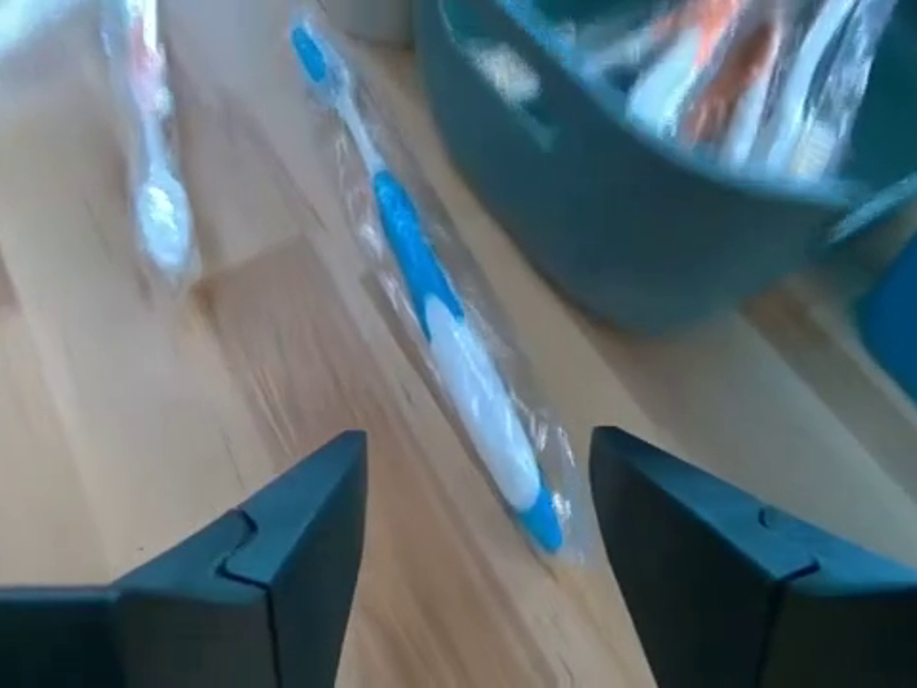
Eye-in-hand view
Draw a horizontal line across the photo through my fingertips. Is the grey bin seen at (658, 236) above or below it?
Above.
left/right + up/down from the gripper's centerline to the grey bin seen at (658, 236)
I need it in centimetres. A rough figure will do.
Right 4 cm, up 3 cm.
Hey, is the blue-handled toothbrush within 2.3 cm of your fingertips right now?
No.
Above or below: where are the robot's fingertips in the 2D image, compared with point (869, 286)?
Below.
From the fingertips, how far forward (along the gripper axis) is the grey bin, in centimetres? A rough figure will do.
3 cm.
